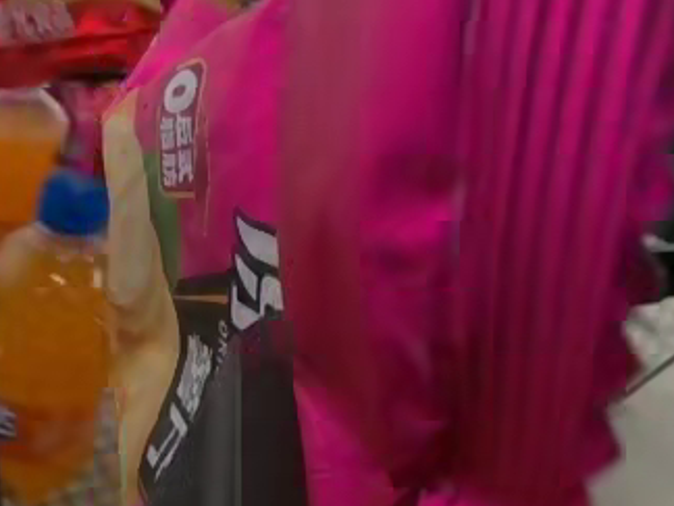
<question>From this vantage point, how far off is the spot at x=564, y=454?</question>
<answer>2.5 in</answer>
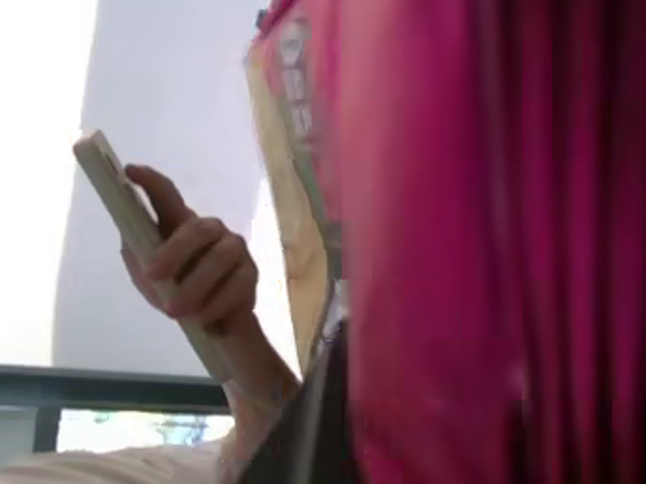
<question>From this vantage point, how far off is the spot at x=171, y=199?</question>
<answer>19.5 in</answer>
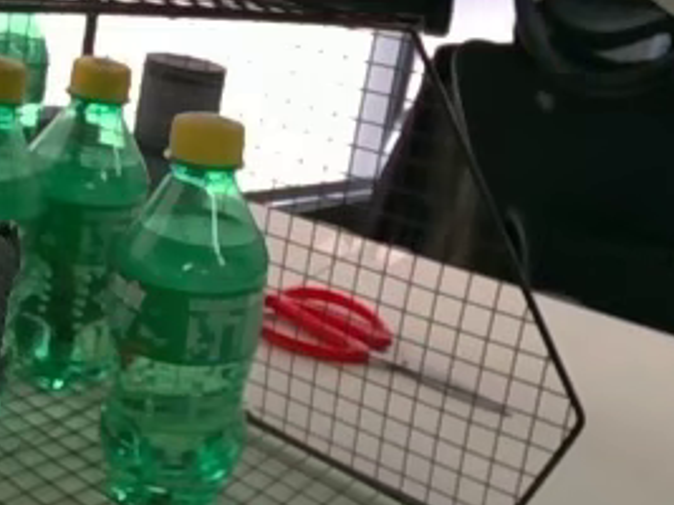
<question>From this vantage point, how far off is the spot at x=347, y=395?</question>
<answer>21.4 in</answer>
